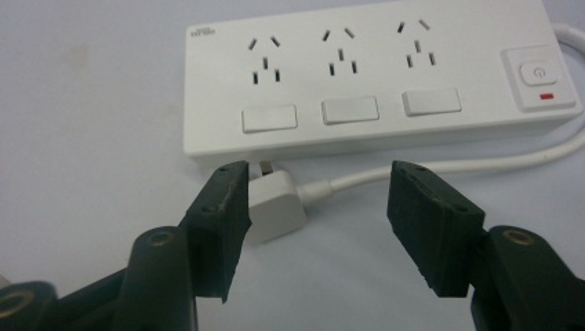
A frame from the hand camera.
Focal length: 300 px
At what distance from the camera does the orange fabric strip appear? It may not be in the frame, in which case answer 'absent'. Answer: absent
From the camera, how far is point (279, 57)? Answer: ~17.5 centimeters
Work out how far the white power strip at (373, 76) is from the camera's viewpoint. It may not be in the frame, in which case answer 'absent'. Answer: ~16.7 centimeters
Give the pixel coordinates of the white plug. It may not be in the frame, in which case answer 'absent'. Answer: (276, 203)
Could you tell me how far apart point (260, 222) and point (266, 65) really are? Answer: ~9.0 centimeters
